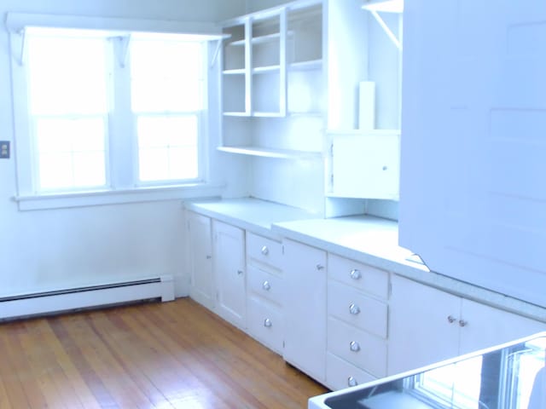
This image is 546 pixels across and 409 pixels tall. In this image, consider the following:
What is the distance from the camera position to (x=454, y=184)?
64 centimetres

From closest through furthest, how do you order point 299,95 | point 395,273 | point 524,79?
point 524,79 → point 395,273 → point 299,95

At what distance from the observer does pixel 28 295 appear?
472 centimetres

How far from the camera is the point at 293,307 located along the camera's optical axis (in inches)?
147

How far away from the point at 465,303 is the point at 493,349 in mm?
1128

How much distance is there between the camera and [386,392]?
118cm

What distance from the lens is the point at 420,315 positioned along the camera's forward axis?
274cm

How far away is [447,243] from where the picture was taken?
661mm

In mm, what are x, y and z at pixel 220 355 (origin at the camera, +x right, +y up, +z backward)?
(-326, -942, -4031)

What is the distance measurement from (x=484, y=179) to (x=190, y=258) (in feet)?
15.5

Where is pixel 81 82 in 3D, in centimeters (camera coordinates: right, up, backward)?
(-142, 91, -482)

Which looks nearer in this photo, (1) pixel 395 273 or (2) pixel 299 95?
(1) pixel 395 273

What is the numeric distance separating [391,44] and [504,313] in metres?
1.92

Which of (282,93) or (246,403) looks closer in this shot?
(246,403)

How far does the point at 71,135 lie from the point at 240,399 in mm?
2482

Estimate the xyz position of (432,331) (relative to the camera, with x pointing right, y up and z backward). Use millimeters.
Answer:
(660, -522, -2674)

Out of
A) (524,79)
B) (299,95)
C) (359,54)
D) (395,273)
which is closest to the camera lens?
(524,79)

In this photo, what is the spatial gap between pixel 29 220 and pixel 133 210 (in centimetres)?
77

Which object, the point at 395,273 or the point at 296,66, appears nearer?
the point at 395,273

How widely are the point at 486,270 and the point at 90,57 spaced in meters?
4.65

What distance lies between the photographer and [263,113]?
4.59 meters

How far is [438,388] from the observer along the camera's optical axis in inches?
47.6

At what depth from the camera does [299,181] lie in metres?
4.66
